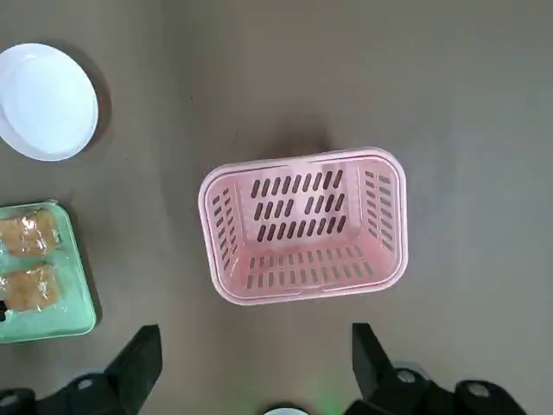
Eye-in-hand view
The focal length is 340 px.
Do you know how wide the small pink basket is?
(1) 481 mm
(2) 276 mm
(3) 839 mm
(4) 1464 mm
(2)
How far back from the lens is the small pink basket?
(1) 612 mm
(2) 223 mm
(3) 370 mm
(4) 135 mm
(1)
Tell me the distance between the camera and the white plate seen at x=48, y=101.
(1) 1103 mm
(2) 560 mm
(2)
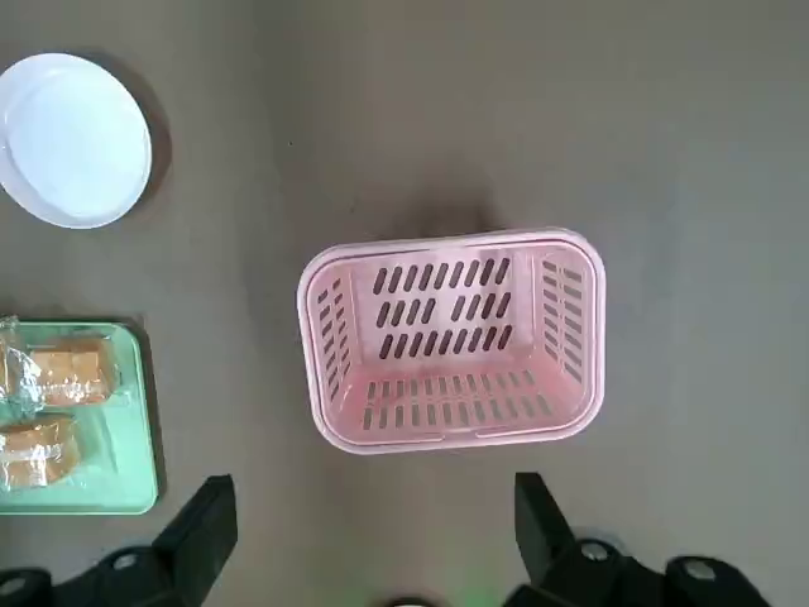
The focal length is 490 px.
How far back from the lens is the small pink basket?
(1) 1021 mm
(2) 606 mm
(2)
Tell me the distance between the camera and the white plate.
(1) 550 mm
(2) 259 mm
(1)
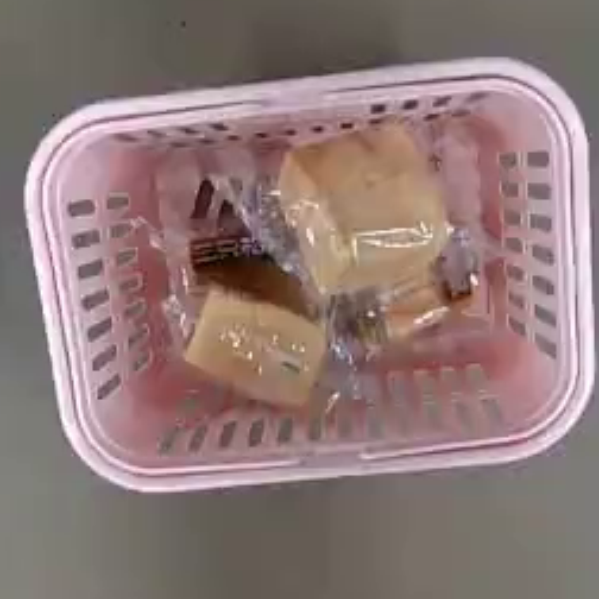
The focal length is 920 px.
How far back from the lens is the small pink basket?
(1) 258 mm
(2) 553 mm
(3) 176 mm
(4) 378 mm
(2)
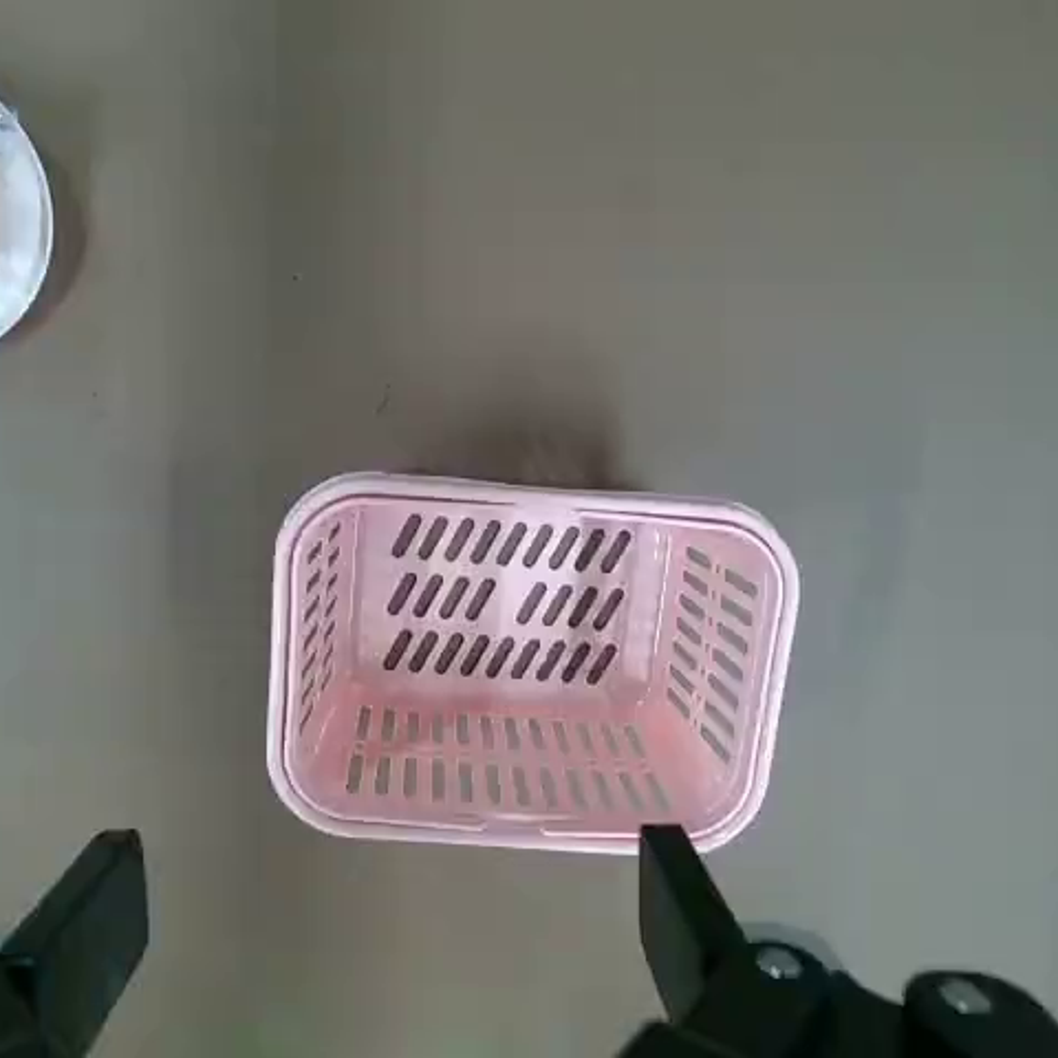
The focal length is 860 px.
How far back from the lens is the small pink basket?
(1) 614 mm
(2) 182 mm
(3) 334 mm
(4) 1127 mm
(1)
